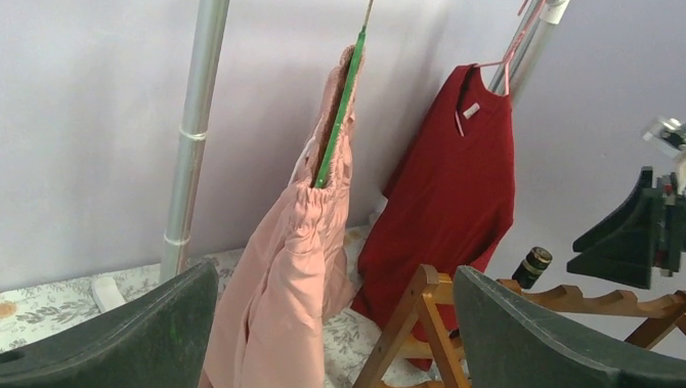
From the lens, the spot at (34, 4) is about 44.7 cm away.
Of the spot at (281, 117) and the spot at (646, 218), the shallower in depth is the spot at (646, 218).
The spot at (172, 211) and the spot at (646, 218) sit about 46.7 cm from each other.
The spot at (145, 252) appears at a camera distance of 70.6 cm.
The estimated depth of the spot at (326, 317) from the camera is 72.7 cm.
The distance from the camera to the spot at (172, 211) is 40.5 cm.
